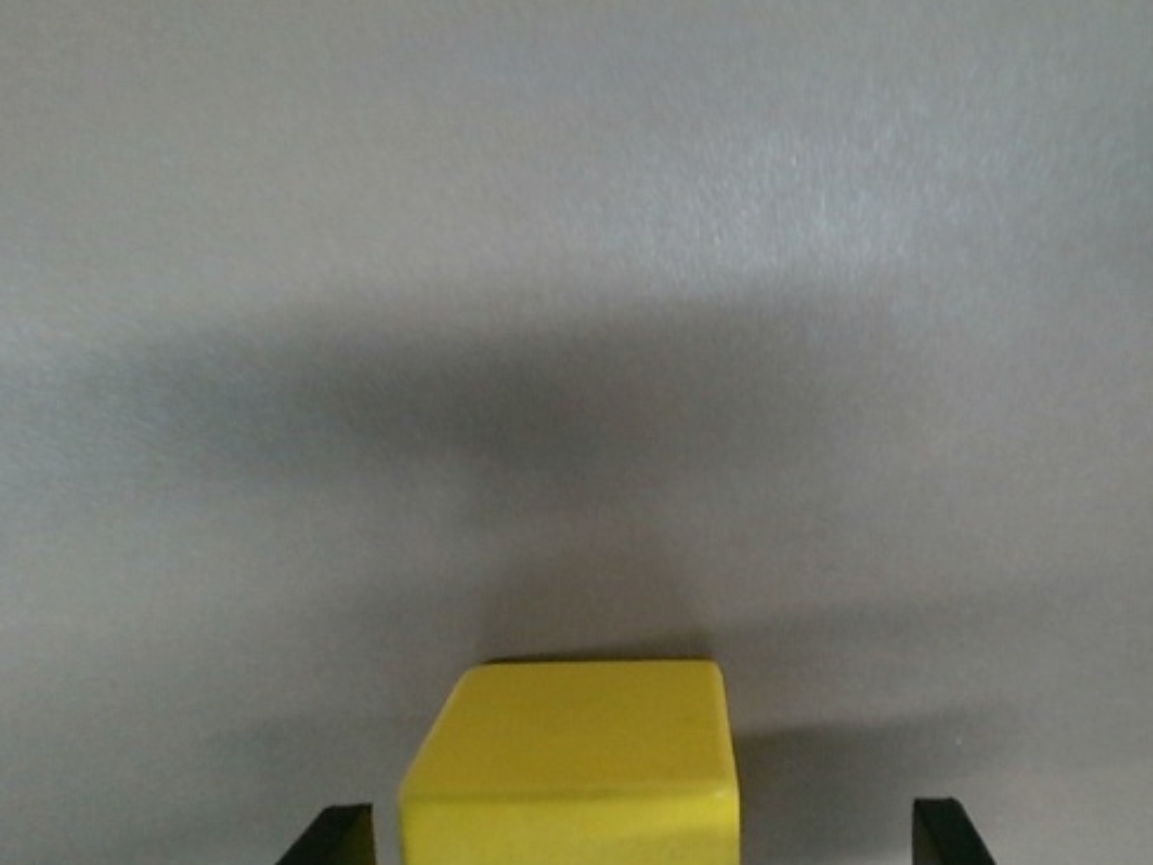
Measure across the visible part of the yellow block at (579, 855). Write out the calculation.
Physical size ≈ 4.8 cm
Opposite edges: (405, 855), (738, 855)
Apparent size = 738 − 405 = 333 px
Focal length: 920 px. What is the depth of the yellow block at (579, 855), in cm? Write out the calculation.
Depth = focal length × physical size ÷ apparent size = 920 × 4.8 ÷ 333 = 13.3 cm
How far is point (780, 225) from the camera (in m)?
0.161
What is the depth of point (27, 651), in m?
0.171
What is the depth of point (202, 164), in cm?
15.6
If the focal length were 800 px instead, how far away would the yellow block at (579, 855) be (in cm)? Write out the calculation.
Depth = focal length × physical size ÷ apparent size = 800 × 4.8 ÷ 333 = 11.5 cm
